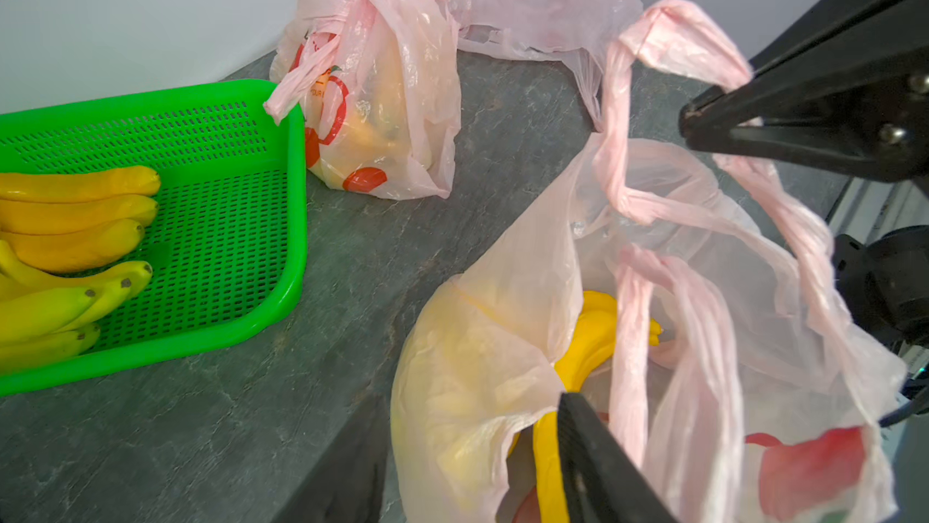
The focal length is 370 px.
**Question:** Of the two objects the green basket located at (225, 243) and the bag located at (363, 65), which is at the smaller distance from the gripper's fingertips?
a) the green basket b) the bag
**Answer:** b) the bag

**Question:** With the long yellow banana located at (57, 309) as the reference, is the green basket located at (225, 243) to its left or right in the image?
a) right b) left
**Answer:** a) right

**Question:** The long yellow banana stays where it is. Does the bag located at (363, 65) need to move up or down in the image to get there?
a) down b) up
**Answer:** a) down

